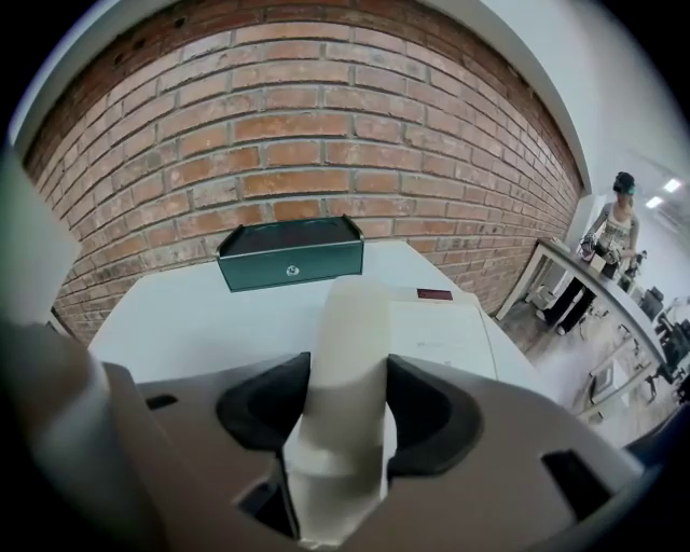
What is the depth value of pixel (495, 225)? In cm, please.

Close to 54.6 cm.

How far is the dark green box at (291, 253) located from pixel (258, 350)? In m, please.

Estimated: 0.150 m.

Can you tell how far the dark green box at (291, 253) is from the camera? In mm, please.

251 mm or so.

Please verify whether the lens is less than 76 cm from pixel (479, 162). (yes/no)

Yes

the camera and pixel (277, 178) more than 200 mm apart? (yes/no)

Yes

